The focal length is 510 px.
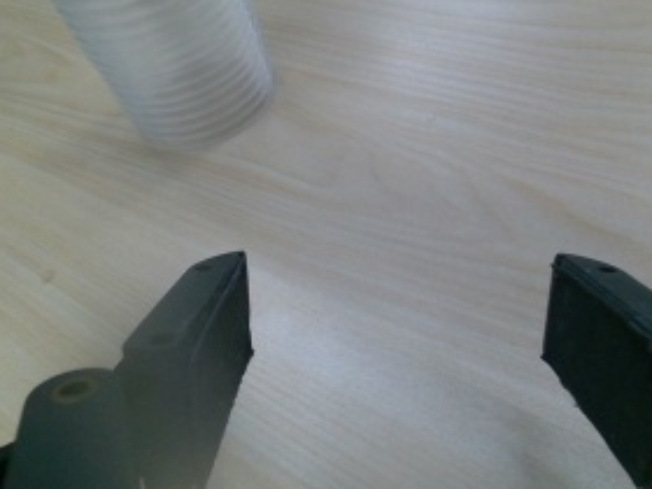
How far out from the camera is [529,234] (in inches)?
6.35

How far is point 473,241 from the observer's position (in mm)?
165

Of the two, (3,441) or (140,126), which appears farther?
(140,126)

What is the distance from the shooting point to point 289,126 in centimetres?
22.1

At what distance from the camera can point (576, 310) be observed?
88 millimetres

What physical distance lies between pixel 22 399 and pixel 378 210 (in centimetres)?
13.4

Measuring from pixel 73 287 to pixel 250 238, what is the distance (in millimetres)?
69

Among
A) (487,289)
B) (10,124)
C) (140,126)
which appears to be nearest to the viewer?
(487,289)

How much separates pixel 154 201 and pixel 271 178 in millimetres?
50

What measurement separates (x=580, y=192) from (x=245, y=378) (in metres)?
0.12

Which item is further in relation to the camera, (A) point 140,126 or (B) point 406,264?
(A) point 140,126

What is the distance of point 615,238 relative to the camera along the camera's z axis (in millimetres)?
153

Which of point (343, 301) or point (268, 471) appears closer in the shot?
point (268, 471)

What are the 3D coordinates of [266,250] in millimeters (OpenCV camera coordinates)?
(-21, 2, 182)

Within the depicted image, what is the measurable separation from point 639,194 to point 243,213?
0.456ft

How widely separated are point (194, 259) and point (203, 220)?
1.9cm

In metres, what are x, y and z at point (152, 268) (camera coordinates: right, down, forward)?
(-0.063, 0.009, 0.189)

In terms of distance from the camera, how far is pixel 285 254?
0.18m

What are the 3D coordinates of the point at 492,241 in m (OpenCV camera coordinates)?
(0.055, -0.001, 0.163)

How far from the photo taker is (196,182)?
213 millimetres

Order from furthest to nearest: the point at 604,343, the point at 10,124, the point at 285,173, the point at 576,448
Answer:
the point at 10,124, the point at 285,173, the point at 576,448, the point at 604,343

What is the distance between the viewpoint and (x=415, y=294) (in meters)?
0.16

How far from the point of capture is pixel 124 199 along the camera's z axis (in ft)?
0.71
